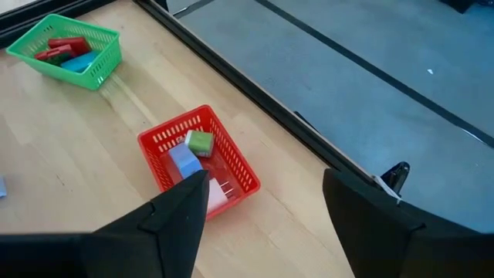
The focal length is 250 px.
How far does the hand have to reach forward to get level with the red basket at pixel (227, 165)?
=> 0.256 m.
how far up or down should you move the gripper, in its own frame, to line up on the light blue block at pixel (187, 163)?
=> 0.090 m down.
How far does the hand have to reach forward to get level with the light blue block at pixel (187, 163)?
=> 0.200 m.
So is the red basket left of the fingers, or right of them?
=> Left.
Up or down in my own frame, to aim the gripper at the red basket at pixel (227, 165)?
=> Down.
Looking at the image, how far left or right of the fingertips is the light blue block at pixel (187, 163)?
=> 0.087 m to the left.
